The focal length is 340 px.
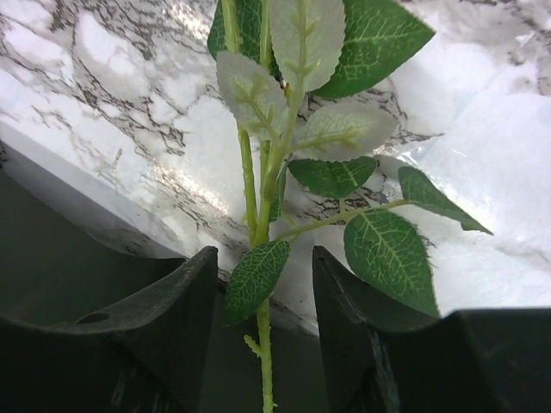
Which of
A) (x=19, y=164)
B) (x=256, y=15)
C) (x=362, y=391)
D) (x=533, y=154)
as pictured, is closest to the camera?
(x=362, y=391)

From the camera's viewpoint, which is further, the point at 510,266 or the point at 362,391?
the point at 510,266

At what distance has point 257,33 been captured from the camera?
0.12 meters

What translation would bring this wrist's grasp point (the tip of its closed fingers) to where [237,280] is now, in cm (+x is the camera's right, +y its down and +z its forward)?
(-0.9, 0.7, -2.5)

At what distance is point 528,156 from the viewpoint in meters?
0.14

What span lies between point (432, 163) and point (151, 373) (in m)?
0.13

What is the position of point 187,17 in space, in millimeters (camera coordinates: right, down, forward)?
(-37, -78, 136)

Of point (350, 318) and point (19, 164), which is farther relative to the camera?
point (19, 164)

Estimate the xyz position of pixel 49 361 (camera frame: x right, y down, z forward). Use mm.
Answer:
(-31, 21, 45)

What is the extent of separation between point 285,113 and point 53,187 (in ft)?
0.41

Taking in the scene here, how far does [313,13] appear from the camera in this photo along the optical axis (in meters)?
0.09

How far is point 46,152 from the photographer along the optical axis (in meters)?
0.16

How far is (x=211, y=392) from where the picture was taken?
179mm

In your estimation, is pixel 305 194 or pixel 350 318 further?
pixel 305 194

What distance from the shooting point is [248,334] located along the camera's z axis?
0.533 ft

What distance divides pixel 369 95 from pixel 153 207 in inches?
4.29

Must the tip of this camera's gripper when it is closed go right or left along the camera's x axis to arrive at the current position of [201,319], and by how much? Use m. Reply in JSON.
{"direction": "left", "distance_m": 0.020}

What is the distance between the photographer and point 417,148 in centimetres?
14.0

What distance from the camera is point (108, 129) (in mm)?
152

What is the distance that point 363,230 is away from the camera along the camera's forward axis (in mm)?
127

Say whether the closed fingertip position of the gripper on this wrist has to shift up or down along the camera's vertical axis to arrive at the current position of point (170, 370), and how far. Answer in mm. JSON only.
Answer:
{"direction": "down", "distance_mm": 20}

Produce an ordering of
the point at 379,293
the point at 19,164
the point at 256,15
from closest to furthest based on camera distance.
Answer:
the point at 379,293
the point at 256,15
the point at 19,164

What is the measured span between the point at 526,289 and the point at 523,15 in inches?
4.47

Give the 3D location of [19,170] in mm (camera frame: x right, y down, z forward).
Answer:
(-126, -18, 162)

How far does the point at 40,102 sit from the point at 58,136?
0.02 metres

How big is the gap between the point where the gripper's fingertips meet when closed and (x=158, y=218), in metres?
0.05

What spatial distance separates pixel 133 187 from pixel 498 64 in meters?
0.16
